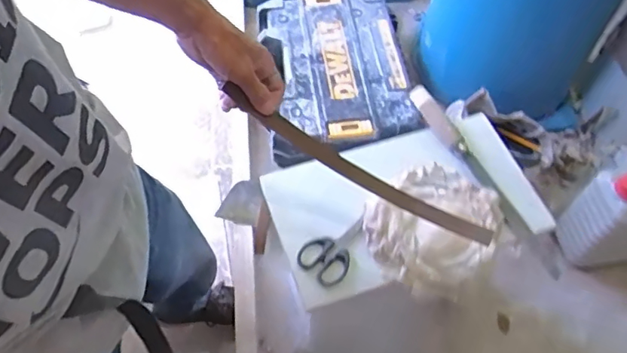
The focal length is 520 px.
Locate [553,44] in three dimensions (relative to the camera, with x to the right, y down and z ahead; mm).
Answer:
(469, -257, 1008)

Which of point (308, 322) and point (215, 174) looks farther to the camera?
point (215, 174)

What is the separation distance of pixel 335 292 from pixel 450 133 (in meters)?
0.285

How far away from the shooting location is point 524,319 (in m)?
0.966

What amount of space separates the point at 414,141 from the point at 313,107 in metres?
0.358

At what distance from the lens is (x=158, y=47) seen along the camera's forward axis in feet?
5.300

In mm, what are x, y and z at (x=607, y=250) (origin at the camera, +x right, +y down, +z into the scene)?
(586, 148, 1028)

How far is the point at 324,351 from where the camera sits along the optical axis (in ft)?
3.066

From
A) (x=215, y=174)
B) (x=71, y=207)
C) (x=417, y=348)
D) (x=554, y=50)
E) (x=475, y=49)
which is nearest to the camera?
(x=71, y=207)

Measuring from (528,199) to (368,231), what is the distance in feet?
0.766

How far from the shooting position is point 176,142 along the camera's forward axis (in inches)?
65.60

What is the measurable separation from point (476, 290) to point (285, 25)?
27.72 inches

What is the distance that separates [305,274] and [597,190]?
577 millimetres

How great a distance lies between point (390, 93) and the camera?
1080 millimetres

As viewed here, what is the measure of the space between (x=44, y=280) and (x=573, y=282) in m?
0.993

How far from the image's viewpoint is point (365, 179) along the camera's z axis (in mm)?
601

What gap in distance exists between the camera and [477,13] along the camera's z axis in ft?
3.451

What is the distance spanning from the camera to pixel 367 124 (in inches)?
41.06

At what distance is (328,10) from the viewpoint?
3.976 feet

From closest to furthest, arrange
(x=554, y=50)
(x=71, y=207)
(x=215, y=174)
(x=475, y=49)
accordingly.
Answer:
(x=71, y=207) < (x=554, y=50) < (x=475, y=49) < (x=215, y=174)

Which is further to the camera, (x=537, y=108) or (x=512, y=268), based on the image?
(x=537, y=108)

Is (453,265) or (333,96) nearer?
(453,265)

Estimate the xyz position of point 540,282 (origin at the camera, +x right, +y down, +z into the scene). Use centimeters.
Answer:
(45.8, 21.4, 104.1)
